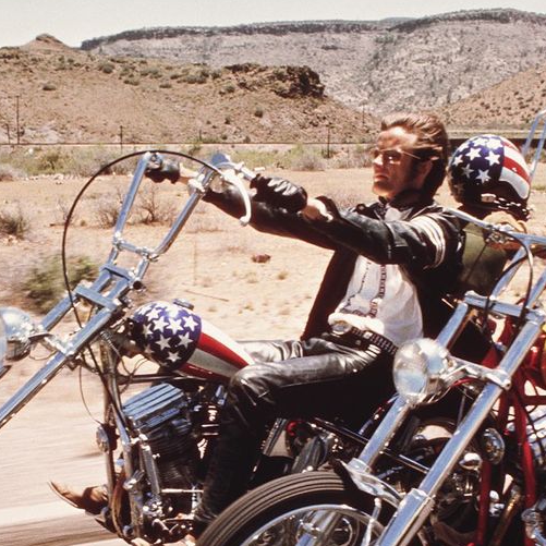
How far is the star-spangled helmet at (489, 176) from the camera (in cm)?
402.3
